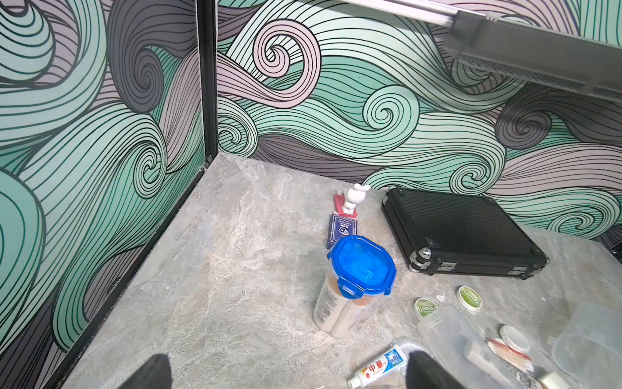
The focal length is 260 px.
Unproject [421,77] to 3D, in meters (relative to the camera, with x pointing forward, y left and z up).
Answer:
(0.605, -0.235, 0.233)

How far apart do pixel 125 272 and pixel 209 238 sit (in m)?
0.155

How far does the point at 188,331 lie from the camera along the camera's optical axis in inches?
14.23

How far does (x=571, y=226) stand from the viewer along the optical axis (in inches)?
30.57

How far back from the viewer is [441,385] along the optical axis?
74 mm

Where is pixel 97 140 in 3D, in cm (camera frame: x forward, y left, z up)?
(33.3, 29.2, 6.9)

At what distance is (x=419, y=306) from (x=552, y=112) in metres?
0.499

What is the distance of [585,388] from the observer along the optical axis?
0.444 meters

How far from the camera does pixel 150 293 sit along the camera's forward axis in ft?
1.260

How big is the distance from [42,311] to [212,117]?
0.513 metres

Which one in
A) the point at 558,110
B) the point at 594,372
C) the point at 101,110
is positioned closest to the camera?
the point at 101,110

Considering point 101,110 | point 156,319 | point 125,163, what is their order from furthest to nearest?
point 125,163
point 156,319
point 101,110

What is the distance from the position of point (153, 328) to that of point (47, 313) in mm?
127

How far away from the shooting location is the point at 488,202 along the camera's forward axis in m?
0.695

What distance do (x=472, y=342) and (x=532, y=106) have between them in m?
0.490

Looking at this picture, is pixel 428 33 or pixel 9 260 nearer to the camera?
pixel 9 260

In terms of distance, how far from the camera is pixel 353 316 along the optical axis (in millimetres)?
362

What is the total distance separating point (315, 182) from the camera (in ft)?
2.314

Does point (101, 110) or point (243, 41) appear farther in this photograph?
point (243, 41)

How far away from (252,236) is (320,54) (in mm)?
401

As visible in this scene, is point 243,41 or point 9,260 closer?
point 9,260

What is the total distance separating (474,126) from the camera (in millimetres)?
651

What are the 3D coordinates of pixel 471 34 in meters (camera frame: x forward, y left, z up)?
(0.461, -0.254, 0.238)
